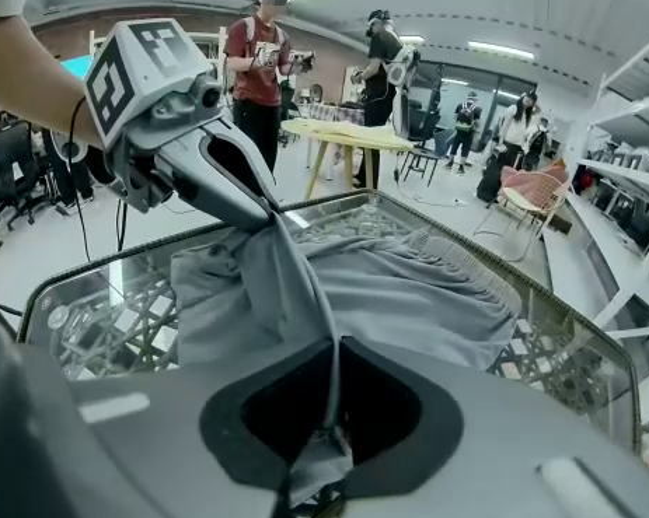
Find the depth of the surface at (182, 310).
0.170 meters
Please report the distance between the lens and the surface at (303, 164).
2.758 meters
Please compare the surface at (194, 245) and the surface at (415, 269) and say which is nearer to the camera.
The surface at (415, 269)
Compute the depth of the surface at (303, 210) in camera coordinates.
0.359 meters
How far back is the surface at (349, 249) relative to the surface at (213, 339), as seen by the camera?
0.102 meters
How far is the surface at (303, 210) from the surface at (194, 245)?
0.181 meters
